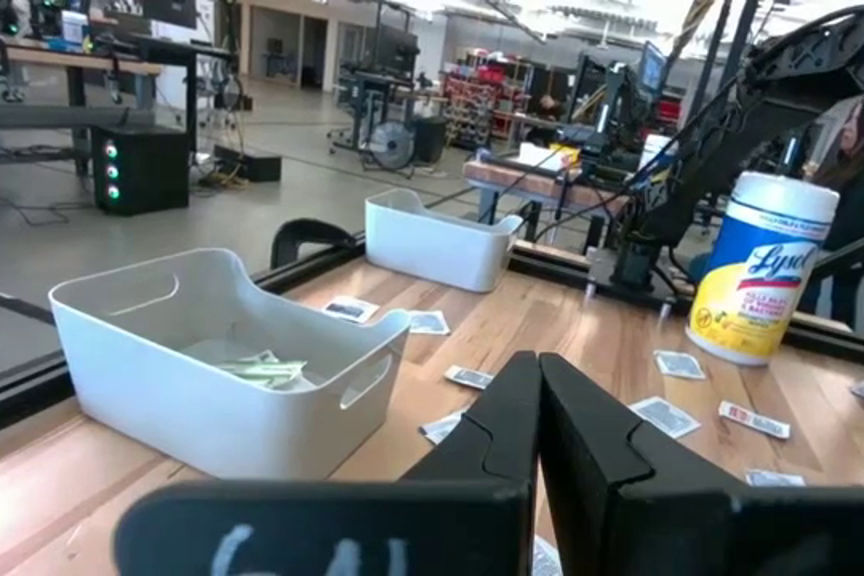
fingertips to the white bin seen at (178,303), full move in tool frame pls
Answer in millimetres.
left by 258, down by 87, forward by 275
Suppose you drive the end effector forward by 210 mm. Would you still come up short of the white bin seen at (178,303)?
yes
